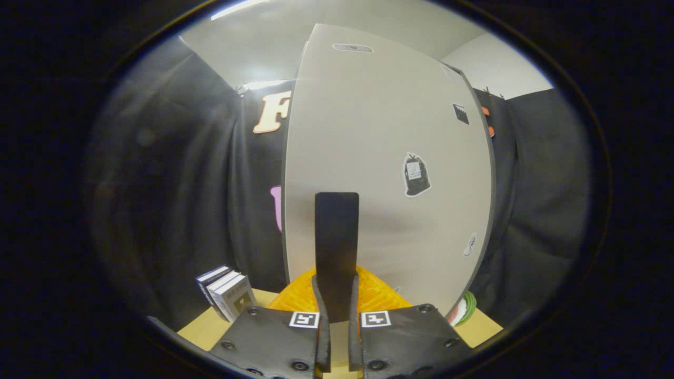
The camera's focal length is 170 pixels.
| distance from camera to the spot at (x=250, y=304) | 43.8 centimetres |
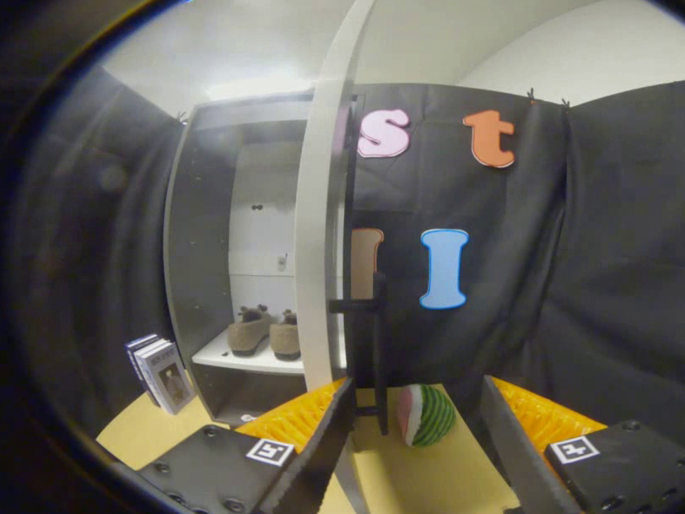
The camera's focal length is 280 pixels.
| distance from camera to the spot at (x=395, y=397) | 82.8 centimetres |
